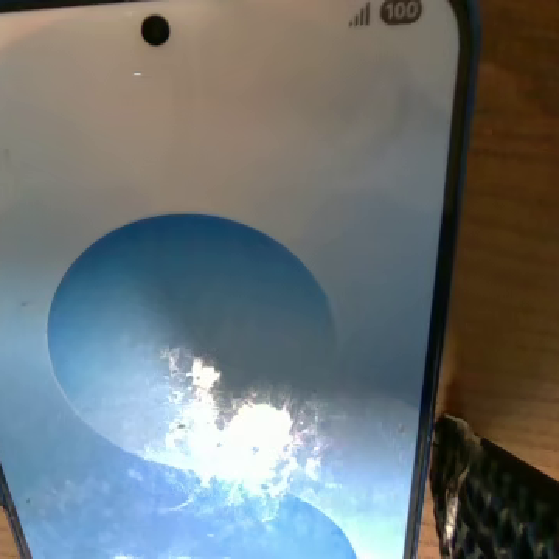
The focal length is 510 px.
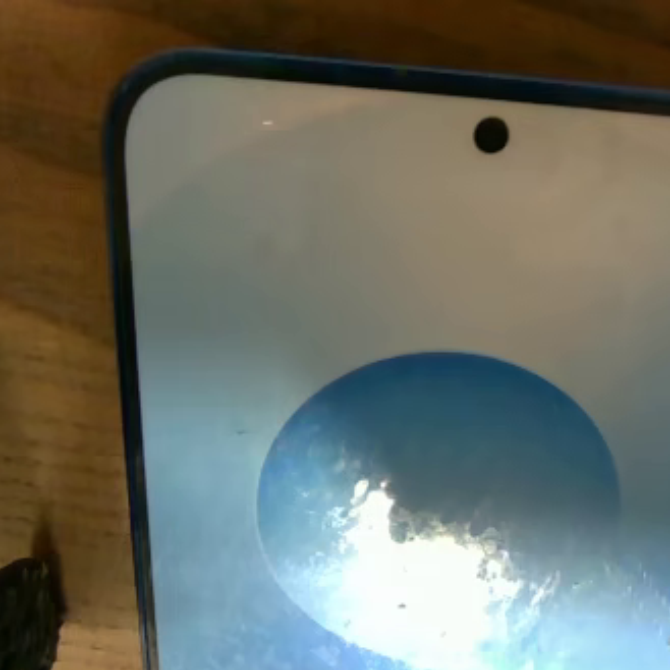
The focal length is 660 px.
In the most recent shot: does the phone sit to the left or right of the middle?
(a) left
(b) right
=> (b)
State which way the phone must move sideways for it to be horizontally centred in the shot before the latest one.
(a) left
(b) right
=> (b)
